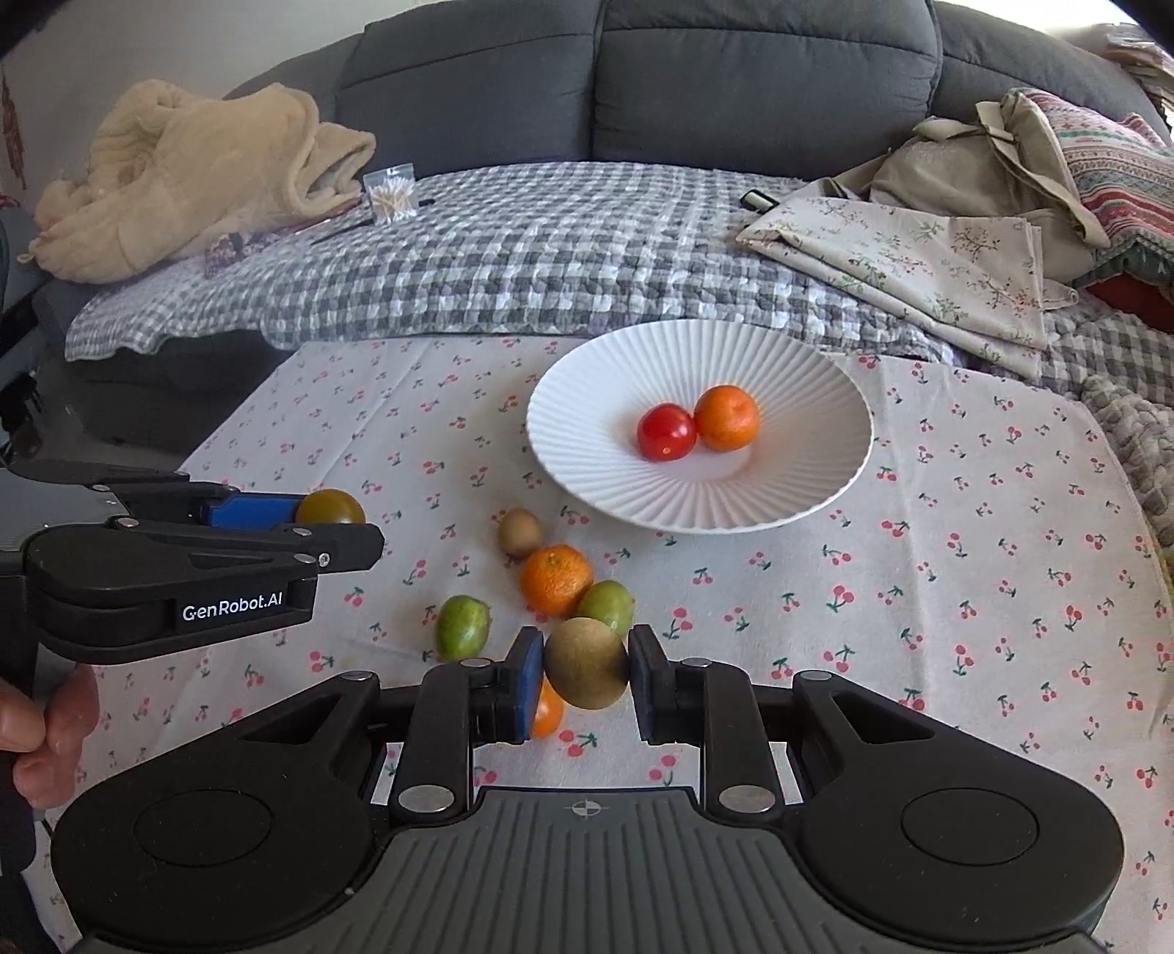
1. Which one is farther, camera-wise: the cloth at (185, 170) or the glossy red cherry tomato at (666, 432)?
cloth
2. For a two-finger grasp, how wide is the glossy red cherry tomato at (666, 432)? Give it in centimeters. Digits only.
4
